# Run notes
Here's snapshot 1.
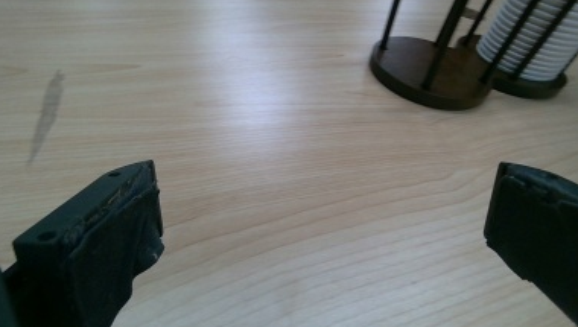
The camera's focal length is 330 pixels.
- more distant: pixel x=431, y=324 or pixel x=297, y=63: pixel x=297, y=63
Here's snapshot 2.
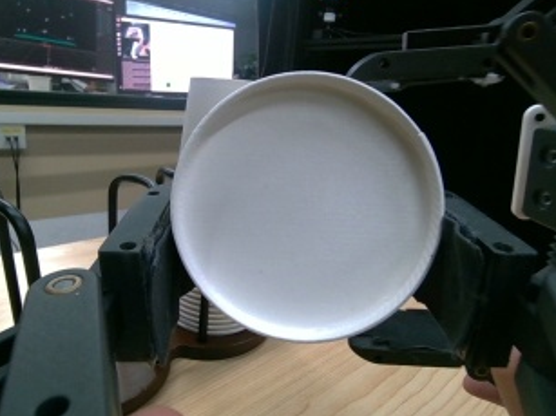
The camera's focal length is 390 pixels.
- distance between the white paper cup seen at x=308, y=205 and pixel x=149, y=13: 207 cm
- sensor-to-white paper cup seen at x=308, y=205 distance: 9 cm
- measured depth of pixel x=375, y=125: 9 cm
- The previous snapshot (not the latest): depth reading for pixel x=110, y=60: 25 cm
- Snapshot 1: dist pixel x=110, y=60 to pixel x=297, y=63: 15 cm
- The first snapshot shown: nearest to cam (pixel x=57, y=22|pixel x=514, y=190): pixel x=514, y=190
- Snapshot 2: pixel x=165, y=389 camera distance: 25 cm
